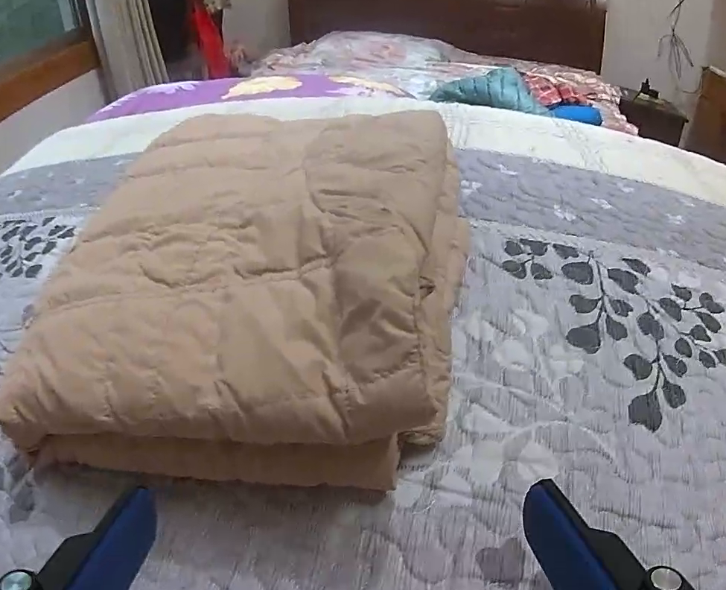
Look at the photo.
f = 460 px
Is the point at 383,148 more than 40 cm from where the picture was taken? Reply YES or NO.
NO.

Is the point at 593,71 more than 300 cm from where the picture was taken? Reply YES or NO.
NO.

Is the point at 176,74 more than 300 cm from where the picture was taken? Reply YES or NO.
NO.

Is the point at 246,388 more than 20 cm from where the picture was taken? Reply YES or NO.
NO.

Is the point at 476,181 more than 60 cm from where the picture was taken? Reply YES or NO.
NO.

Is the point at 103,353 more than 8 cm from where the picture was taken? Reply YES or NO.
YES.

